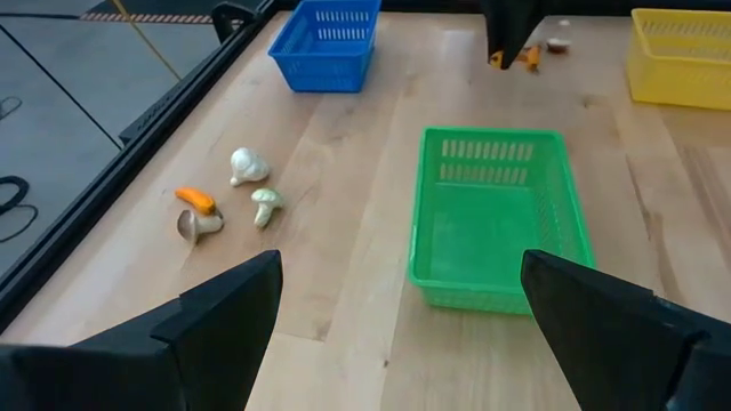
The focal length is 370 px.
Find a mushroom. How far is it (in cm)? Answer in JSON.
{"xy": [197, 226], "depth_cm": 32.2}
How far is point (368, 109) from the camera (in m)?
0.43
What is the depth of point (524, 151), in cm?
31.4
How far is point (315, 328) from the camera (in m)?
0.27
